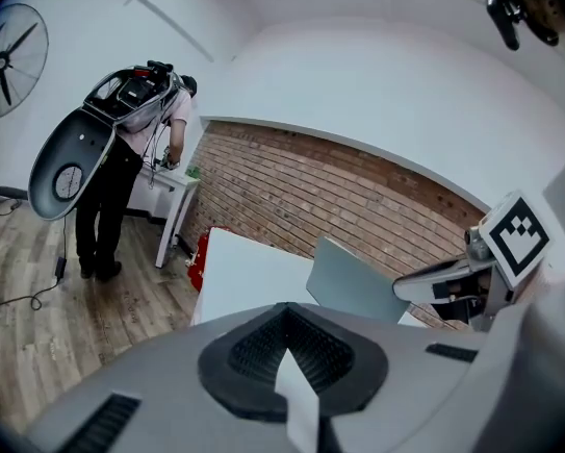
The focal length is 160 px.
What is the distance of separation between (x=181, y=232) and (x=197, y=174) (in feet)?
2.21

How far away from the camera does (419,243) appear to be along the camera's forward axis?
708mm

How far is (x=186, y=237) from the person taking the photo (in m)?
1.51

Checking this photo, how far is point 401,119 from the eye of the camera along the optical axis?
2.154 ft

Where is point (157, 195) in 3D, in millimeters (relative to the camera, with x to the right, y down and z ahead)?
(-1516, -369, 1595)

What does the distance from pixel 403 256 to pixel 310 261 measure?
56.4cm

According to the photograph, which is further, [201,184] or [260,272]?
[201,184]

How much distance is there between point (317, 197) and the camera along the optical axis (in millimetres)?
980

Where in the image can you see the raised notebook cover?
(359, 284)

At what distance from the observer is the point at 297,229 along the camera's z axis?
3.345 ft

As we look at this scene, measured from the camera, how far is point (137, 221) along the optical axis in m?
1.46

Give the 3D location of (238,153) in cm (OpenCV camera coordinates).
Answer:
(-39.5, -65.8, 131.2)

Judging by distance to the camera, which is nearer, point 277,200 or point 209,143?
point 277,200

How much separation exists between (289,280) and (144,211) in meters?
2.07

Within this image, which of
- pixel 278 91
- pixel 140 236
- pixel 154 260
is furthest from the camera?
pixel 140 236

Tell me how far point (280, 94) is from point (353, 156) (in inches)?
30.07

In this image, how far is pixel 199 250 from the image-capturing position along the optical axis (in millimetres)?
1151

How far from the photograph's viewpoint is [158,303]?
2.653ft
